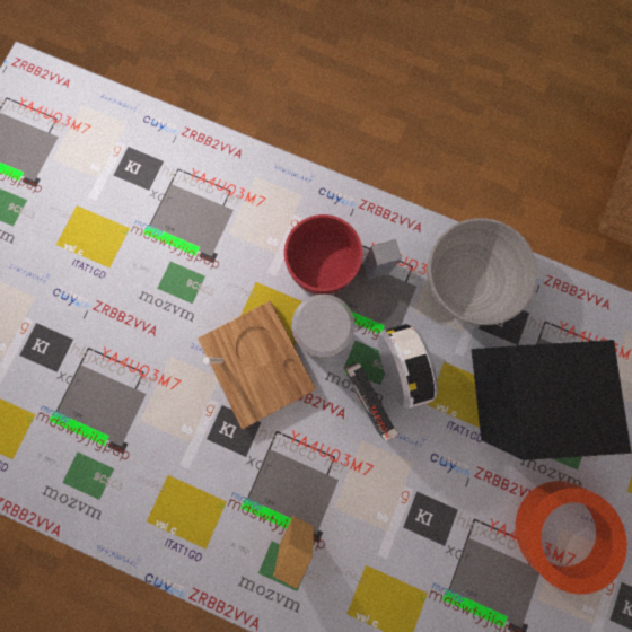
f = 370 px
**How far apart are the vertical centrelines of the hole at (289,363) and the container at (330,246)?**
roughly 0.127 m

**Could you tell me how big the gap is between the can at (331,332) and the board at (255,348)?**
roughly 0.007 m

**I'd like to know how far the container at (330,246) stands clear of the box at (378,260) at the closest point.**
roughly 0.006 m

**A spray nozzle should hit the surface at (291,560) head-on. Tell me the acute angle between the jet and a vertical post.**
roughly 0°

